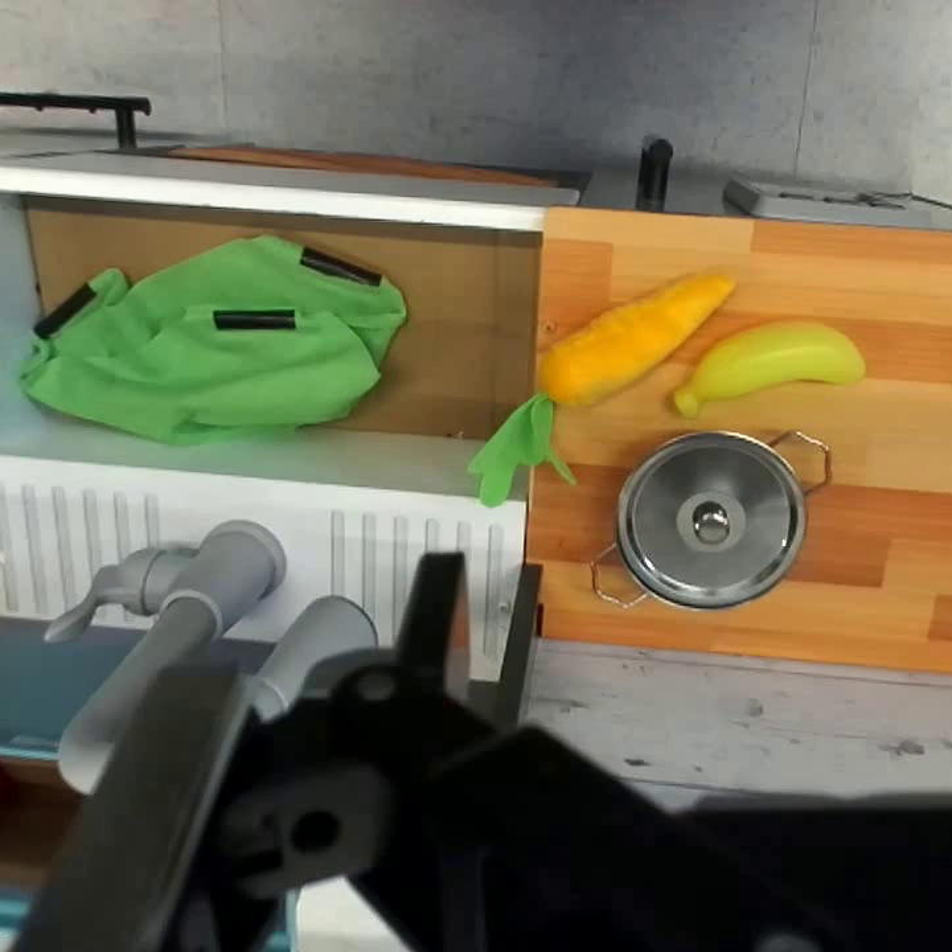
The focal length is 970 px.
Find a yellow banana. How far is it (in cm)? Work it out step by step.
Position in the image: (775, 365)
Opposite edges: (687, 378), (854, 345)
Size in the image = √((854 - 687)² + (378 - 345)²) = 170 px
True size ≈ 8.5 cm
Depth = focal length · true size / size in the image = 970 · 8.5 / 170 = 48.5 cm
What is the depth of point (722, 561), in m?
0.53
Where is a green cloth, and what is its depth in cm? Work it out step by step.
Position in the image: (212, 343)
Opposite edges: (20, 370), (406, 312)
Size in the image = √((406 - 20)² + (370 - 312)²) = 390 px
True size ≈ 24.2 cm
Depth = focal length · true size / size in the image = 970 · 24.2 / 390 = 60.2 cm
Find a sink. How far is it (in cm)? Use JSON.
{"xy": [466, 331], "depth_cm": 60.9}
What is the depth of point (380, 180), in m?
0.54
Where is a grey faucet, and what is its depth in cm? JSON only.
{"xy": [243, 561], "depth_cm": 53.4}
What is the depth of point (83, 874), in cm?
7.9
